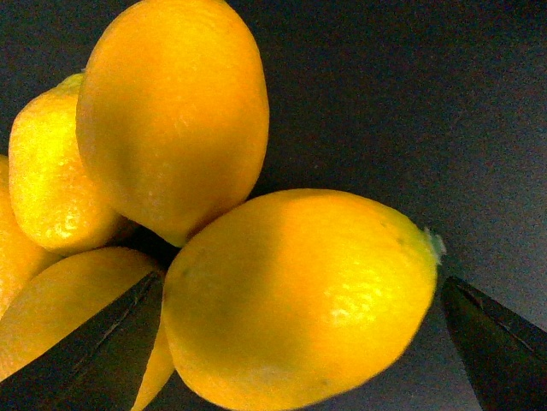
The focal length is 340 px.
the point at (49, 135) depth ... 11.4 cm
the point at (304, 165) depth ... 13.5 cm
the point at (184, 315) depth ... 8.9 cm
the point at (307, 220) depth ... 8.2 cm
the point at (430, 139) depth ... 12.1 cm
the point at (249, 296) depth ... 8.0 cm
